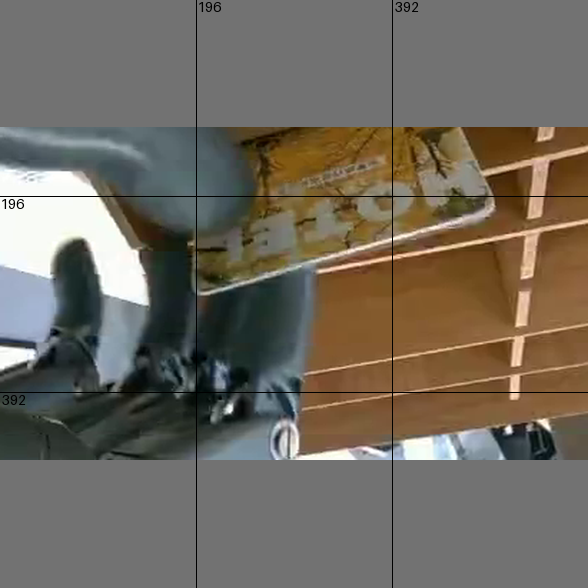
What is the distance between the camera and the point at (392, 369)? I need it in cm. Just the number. 23.3
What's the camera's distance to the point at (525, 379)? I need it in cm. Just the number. 24.7
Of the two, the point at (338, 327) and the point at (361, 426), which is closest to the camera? point at (338, 327)
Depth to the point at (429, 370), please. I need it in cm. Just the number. 23.1
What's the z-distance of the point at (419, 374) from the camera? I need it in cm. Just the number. 23.1
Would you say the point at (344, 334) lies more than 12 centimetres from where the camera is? Yep
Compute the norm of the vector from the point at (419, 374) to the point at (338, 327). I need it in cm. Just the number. 3.9
